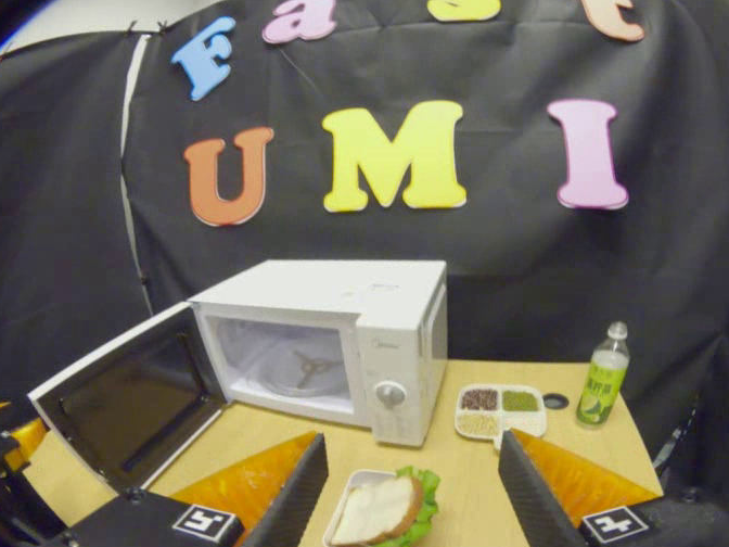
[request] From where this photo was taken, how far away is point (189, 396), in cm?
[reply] 55.2
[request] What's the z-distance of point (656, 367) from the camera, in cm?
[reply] 63.7
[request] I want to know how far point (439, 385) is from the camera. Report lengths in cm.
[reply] 59.7
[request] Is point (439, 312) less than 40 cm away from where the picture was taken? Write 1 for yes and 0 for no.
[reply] 0
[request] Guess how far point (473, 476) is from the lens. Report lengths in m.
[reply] 0.392
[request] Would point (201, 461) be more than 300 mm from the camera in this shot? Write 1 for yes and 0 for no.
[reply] 1
